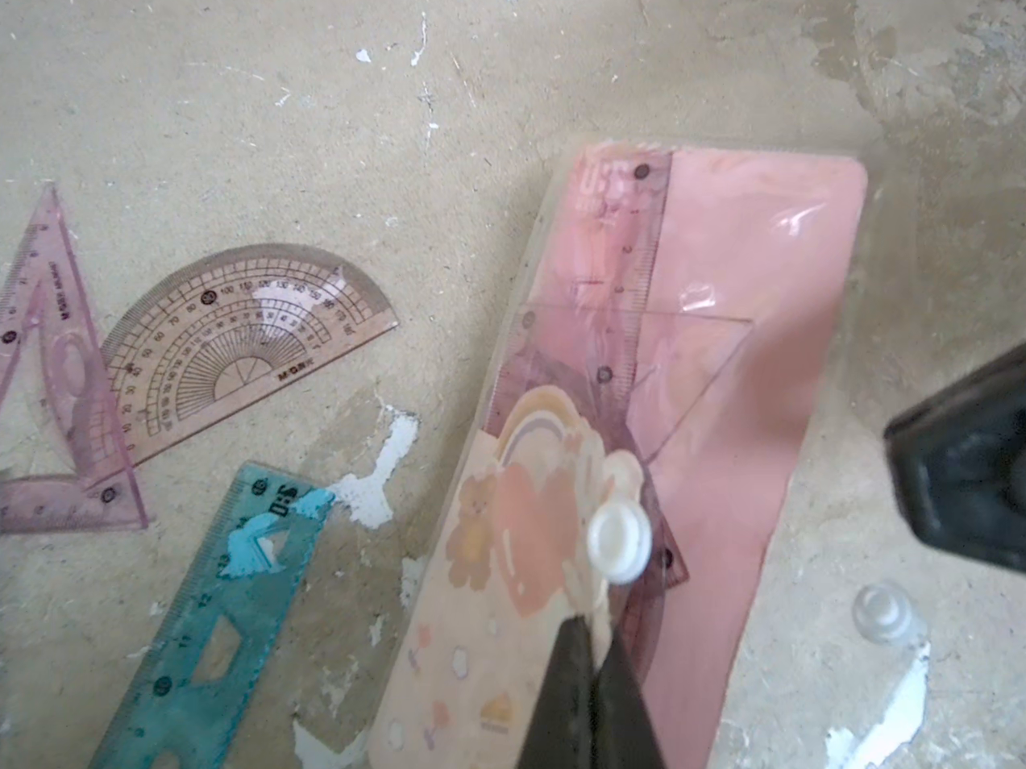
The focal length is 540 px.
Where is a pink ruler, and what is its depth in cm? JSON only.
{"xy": [43, 301], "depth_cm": 18.0}
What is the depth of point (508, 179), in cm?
20.8
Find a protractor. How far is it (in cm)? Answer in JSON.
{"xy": [263, 311], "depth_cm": 18.2}
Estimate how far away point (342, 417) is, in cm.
17.0
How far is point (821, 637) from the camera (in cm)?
15.4
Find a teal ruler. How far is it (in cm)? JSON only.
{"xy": [160, 754], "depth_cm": 13.6}
